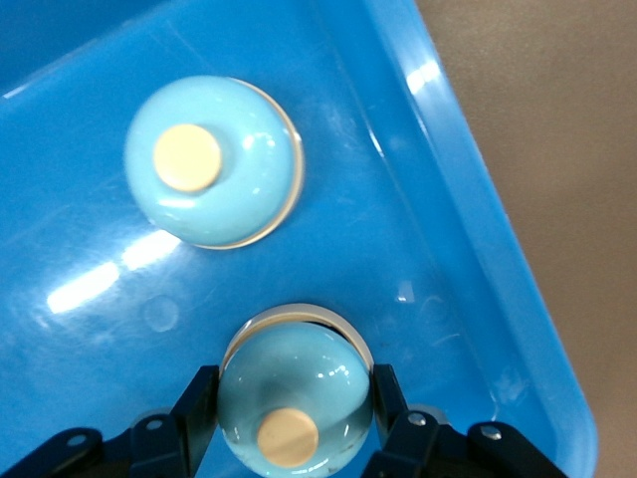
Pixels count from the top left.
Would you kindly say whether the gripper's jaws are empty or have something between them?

The jaws have a rounded object between them.

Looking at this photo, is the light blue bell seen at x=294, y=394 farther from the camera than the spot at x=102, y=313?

No.

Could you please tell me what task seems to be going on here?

The gripper seems to be picking up or putting down a rounded, domed object in a tray.

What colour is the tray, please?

The tray is bright blue.

